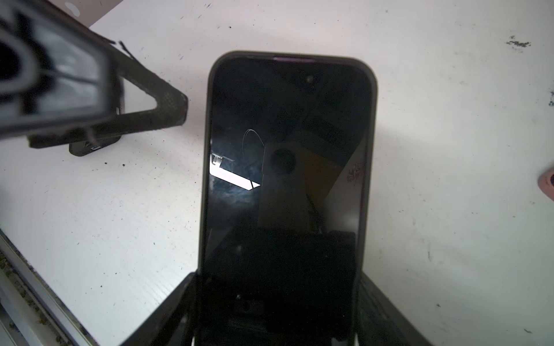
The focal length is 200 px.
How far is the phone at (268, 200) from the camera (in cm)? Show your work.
True span ≈ 7.4 cm
Opposite edges: (202, 197), (367, 206)
Apparent span = sqrt((367 - 202)^2 + (206 - 197)^2) = 165 px
Distance from the camera = focal length * true span / apparent span = 200 * 7.4 / 165 = 9.0 cm
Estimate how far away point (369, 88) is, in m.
0.082
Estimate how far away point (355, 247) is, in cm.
8.7
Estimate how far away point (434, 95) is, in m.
0.265
